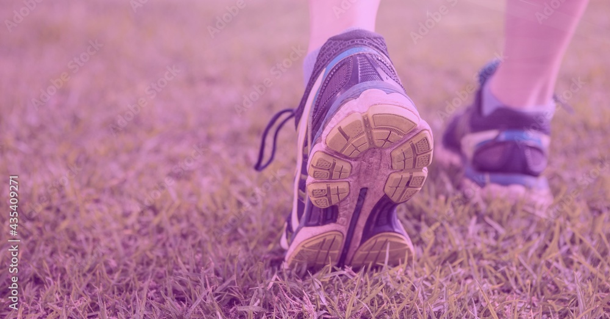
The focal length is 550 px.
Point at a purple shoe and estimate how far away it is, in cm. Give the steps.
Location: (353, 158)
Endpoints: (344, 264), (364, 32)
Apparent size = sqrt((364 - 344)^2 + (264 - 32)^2) = 233 px
Real size: about 22.0 cm
Depth = focal length * real size / apparent size = 550 * 22.0 / 233 = 51.9 cm
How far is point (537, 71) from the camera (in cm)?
73.9
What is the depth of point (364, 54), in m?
0.534
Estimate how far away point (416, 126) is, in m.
0.474
